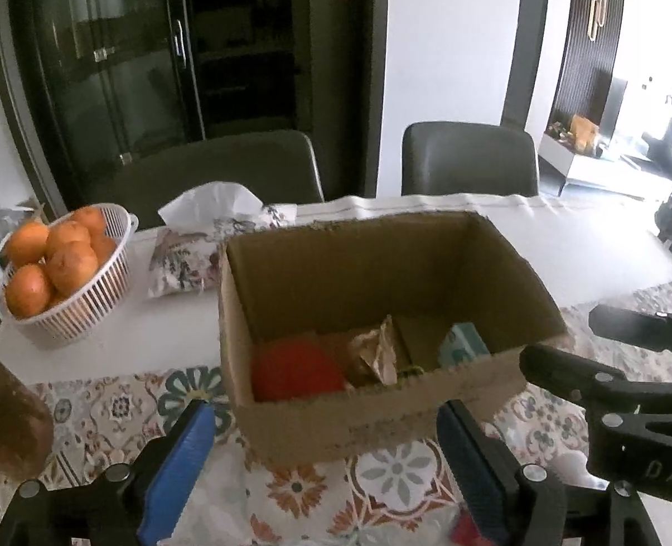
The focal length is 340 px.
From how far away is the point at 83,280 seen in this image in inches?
13.09

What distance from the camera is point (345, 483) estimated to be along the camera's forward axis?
0.261m

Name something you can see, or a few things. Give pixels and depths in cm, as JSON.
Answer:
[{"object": "floral tissue pack", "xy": [196, 247], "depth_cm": 40.6}, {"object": "red fluffy ball", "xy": [296, 373], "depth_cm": 26.2}, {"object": "teal pack", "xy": [464, 345], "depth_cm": 29.7}, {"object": "cardboard box", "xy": [375, 426], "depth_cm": 22.0}, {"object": "gold packet", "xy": [375, 353], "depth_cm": 30.3}]

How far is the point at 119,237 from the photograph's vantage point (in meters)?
0.455

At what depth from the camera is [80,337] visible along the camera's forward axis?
1.191ft

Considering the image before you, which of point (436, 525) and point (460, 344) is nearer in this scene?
point (436, 525)

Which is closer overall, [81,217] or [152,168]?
[81,217]

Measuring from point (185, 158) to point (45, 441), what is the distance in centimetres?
47.9

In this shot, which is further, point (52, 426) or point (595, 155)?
point (595, 155)

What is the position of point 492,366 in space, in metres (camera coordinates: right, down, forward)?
(0.098, 0.056, 0.191)

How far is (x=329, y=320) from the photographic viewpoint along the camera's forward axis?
356 mm

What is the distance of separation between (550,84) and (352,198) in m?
2.648

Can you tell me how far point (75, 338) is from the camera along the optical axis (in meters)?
0.359

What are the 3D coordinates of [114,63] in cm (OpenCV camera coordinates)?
(-86.1, -87.5, 96.9)

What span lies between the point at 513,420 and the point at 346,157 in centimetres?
154.5

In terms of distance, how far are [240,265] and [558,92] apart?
2938 millimetres

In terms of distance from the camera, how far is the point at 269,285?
302mm

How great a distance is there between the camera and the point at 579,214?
0.625m
